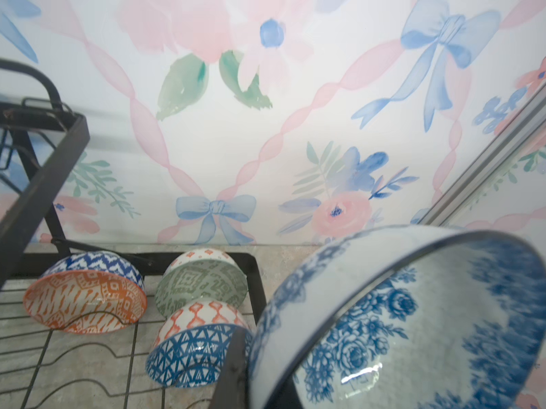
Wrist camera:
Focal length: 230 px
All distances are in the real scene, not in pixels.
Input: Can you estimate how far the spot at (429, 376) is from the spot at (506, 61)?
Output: 47.4 centimeters or so.
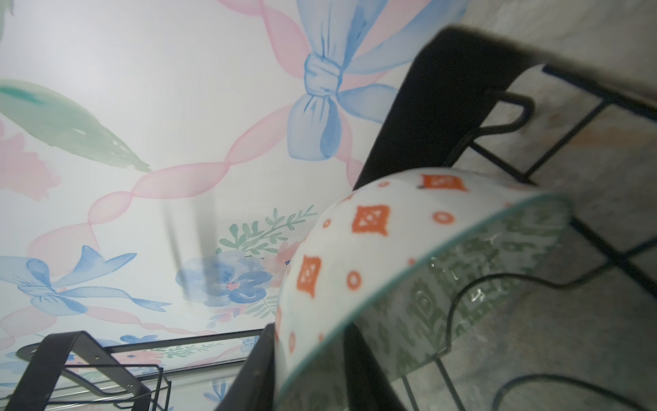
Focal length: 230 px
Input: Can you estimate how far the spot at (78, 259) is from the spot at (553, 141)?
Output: 41.2 centimeters or so.
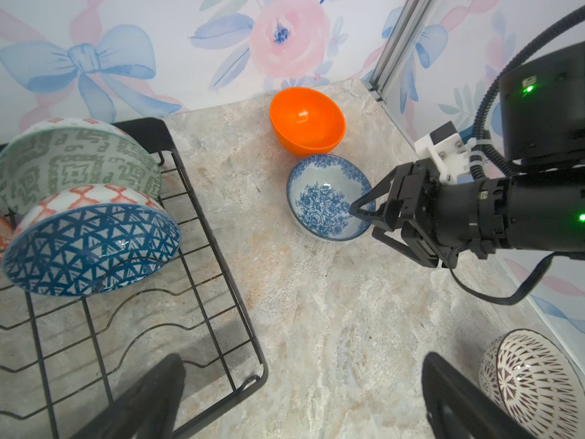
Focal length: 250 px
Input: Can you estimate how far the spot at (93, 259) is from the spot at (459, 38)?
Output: 60.0 centimeters or so.
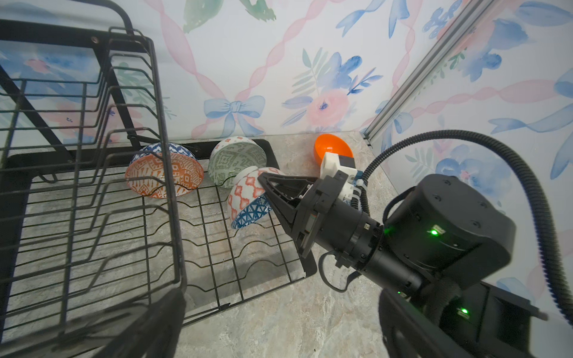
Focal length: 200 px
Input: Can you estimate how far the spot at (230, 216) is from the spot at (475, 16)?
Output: 67.2 centimeters or so.
